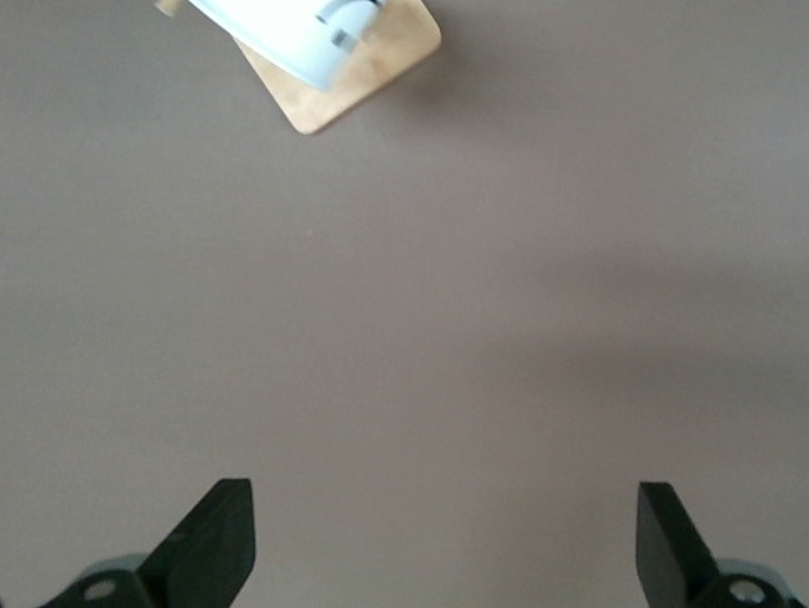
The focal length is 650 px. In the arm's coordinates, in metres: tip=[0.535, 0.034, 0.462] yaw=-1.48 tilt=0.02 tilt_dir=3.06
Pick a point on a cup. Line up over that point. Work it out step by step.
Cup: pixel (301, 10)
Going straight down, the gripper lands at: (479, 282)
Offset right in the picture: about -0.081 m
Offset up in the picture: about 0.176 m
Picture right, in the arm's axes = (cos(yaw), sin(yaw)) = (cos(-1.48), sin(-1.48)) = (0.091, -0.996)
Picture up, in the arm's axes = (-sin(yaw), cos(yaw)) = (0.996, 0.091)
Move = offset right * picture right + offset up * picture up = -0.081 * (0.091, -0.996) + 0.176 * (0.996, 0.091) = (0.168, 0.097) m
Target = tip + move = (0.535, 0.034) + (0.168, 0.097) = (0.703, 0.131) m
Distance to move = sqrt(0.168^2 + 0.097^2) = 0.194 m
Lined up to begin with (within 0.02 m)? 0.194 >= 0.02, so no
